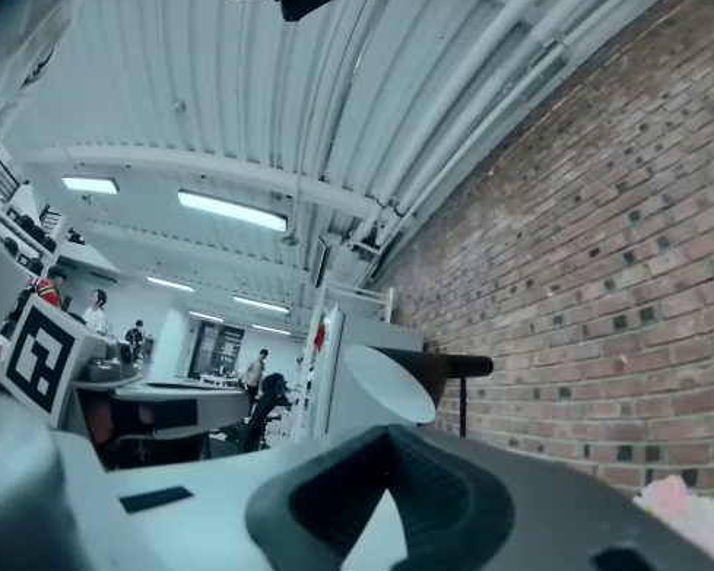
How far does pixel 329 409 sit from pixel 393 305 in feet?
4.06

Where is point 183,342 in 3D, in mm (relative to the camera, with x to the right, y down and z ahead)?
(-4588, 1350, 5046)

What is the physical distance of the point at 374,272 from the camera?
2.97 meters

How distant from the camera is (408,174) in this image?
6.071 feet

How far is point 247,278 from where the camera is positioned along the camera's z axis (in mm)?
4236

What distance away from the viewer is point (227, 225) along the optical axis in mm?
2989

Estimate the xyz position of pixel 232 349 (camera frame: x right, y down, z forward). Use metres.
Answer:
(-3.291, 1.601, 5.397)

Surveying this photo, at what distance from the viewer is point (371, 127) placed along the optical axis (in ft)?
5.19

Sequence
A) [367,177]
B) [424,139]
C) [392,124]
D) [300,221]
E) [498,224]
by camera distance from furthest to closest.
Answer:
[300,221], [367,177], [392,124], [424,139], [498,224]

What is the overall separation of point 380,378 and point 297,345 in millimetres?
5223

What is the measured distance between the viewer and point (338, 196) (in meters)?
2.12

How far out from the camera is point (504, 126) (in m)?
1.05

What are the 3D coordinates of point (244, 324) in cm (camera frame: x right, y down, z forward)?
(-260.3, 85.6, 488.0)

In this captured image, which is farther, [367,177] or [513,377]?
[367,177]

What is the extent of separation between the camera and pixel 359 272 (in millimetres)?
2921

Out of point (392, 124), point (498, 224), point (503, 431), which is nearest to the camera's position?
point (503, 431)

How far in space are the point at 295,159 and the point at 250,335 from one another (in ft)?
14.04

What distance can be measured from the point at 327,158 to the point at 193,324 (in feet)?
18.95

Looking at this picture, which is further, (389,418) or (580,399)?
(389,418)

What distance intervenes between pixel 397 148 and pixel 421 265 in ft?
3.28

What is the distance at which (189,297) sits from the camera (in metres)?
4.85

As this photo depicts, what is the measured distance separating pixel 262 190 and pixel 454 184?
6.453ft

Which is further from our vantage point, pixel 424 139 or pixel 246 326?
pixel 246 326
